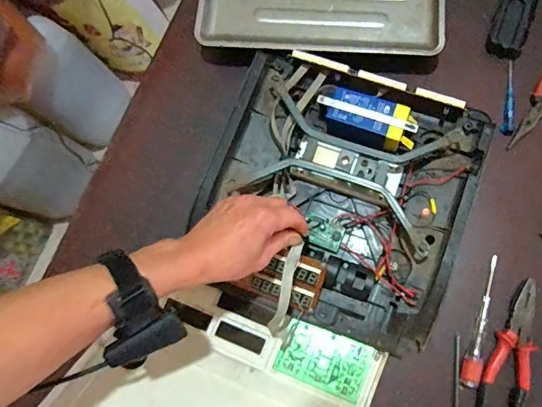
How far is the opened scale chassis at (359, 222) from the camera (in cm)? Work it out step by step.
Edges: (215, 148), (461, 240)
Physical span across the view ≈ 33.3 cm
Span in pixels = √((461 - 215)² + (240 - 148)²) = 263 px
Focal length ≈ 440 px
Depth = focal length · physical span / span in pixels = 440 · 33.3 / 263 = 55.7 cm
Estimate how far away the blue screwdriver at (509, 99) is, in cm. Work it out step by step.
Edges: (513, 61), (504, 135)
Physical span across the view ≈ 10.4 cm
Span in pixels = √((513 - 504)² + (135 - 61)²) = 75 px
Depth = focal length · physical span / span in pixels = 440 · 10.4 / 75 = 61.0 cm
